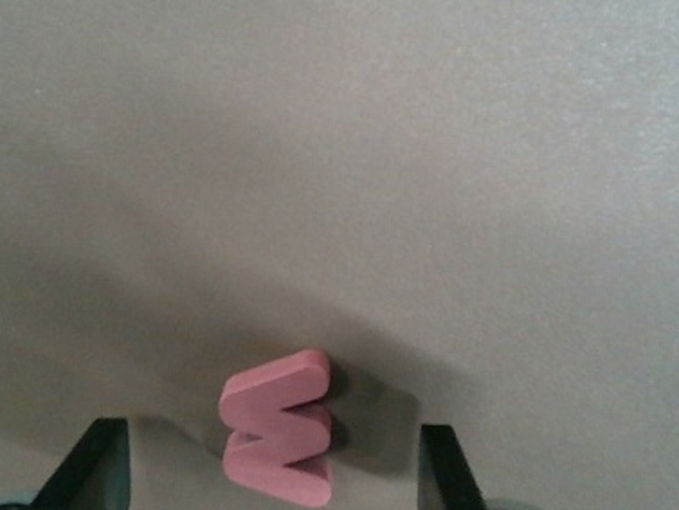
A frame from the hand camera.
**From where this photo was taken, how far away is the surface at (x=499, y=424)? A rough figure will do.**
Around 161 mm.

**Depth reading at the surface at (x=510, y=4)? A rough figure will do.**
131 mm.

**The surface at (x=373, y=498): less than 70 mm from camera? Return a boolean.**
False

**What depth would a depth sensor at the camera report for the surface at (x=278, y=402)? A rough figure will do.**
I'd say 150 mm.

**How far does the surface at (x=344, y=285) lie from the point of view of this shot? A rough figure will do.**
Depth: 150 mm.

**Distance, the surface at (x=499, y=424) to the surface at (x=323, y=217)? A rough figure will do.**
Roughly 63 mm.

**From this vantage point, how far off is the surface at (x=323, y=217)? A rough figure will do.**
That's 145 mm.

